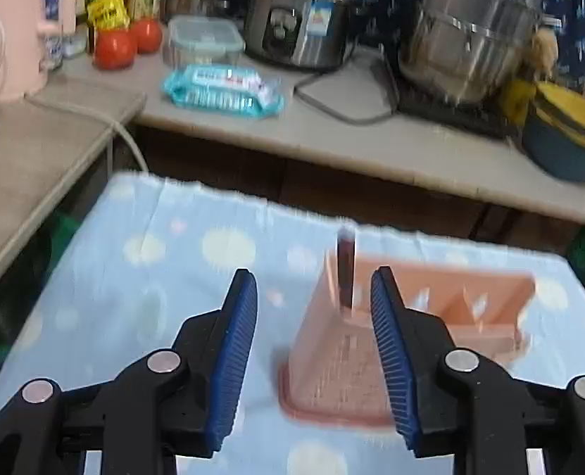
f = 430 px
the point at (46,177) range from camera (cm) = 43
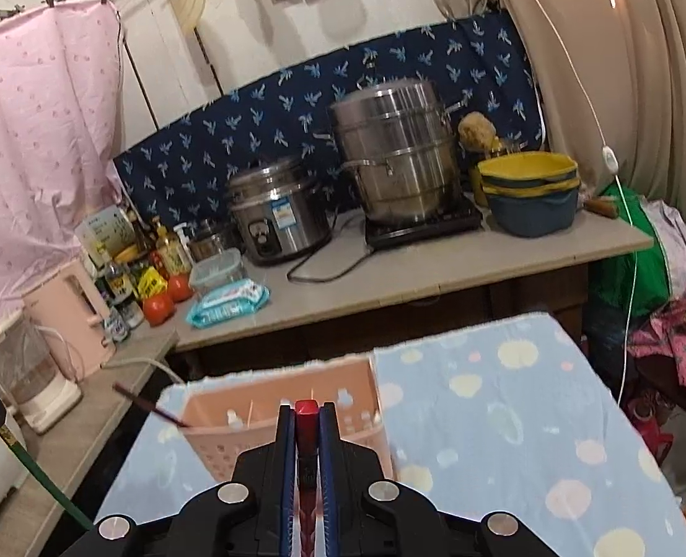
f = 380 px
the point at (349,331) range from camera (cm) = 84
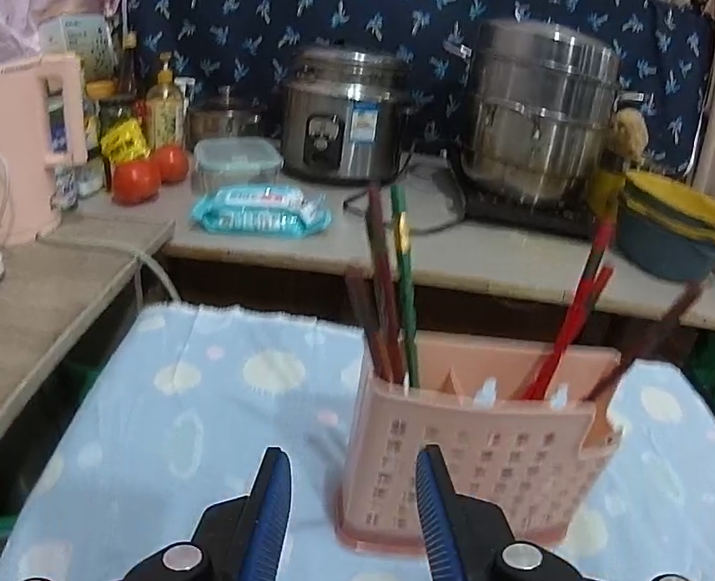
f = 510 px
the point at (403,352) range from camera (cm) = 31
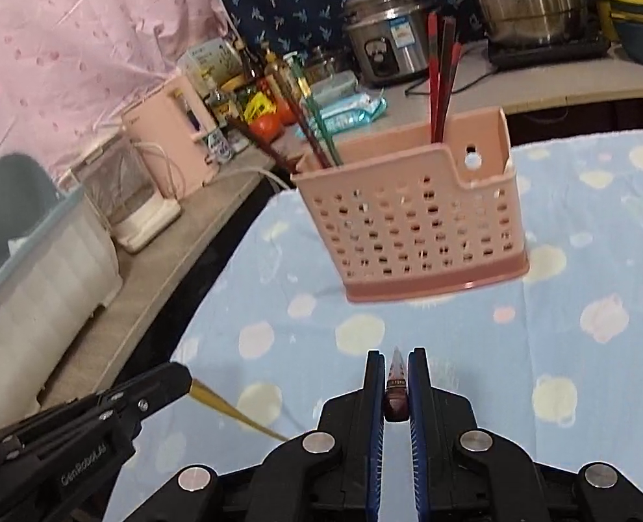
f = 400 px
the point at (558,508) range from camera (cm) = 6
